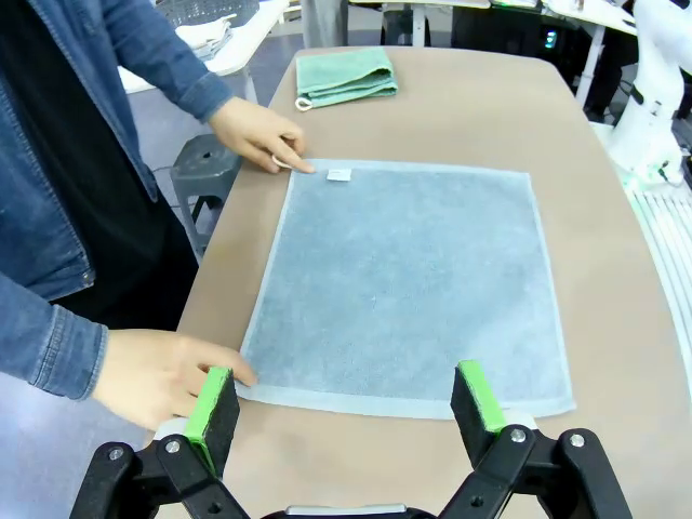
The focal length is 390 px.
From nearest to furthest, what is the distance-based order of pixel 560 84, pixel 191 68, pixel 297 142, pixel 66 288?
pixel 66 288 → pixel 191 68 → pixel 297 142 → pixel 560 84

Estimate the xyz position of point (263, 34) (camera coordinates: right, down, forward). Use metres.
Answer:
(-0.229, -0.653, 0.952)

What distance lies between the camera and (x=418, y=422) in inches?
13.32

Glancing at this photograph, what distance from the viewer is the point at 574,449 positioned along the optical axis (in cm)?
8.1

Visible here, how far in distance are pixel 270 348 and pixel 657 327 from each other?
45.4cm

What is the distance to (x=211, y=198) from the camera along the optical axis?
5.389 ft

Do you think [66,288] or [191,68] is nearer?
[66,288]

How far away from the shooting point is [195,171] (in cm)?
131.6

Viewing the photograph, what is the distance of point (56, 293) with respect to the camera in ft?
1.184

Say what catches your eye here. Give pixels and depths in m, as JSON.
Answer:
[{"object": "pale grey-blue towel", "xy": [406, 287], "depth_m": 0.424}, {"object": "mint green towel", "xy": [346, 74], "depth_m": 0.674}, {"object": "grey stool", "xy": [200, 162], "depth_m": 1.339}]

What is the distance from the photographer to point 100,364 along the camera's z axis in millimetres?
272

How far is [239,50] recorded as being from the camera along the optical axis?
880 millimetres

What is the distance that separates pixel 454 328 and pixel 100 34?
509 mm

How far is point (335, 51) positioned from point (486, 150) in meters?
0.459

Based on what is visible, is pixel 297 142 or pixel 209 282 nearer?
pixel 209 282

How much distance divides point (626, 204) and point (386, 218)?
0.370 meters

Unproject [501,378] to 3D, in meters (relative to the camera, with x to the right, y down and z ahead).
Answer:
(0.153, 0.110, 0.354)

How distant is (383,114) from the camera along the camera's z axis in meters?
0.625
